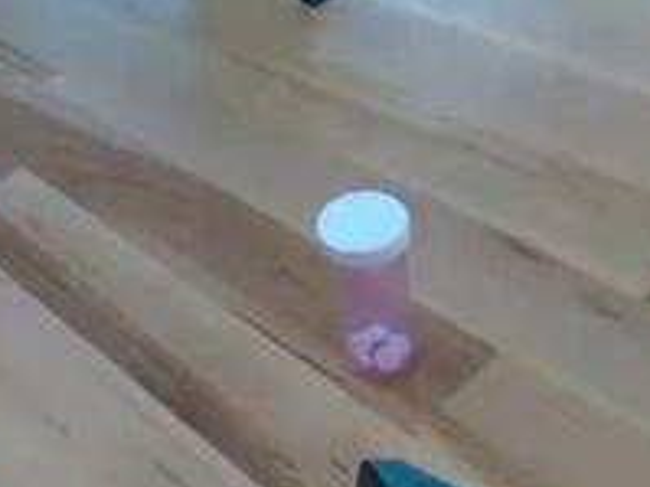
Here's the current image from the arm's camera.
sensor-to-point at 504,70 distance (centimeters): 47.3
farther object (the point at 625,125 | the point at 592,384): point at 625,125
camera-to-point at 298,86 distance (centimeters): 48.9
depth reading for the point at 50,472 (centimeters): 34.5
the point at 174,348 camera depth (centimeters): 38.1
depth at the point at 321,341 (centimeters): 37.3
